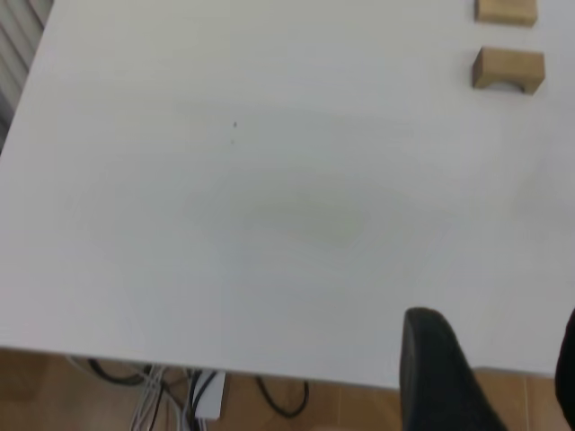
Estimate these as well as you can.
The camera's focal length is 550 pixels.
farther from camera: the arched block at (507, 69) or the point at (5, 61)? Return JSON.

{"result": "point at (5, 61)"}

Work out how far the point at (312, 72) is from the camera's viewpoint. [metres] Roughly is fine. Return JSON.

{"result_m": 0.57}

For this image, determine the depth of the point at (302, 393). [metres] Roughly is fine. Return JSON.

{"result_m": 1.24}

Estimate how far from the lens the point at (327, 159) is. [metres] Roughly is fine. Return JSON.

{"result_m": 0.53}

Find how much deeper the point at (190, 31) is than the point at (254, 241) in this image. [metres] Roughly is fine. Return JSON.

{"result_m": 0.09}

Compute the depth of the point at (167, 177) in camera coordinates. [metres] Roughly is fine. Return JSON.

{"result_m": 0.53}

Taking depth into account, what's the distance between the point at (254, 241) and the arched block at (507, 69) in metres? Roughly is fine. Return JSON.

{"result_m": 0.29}

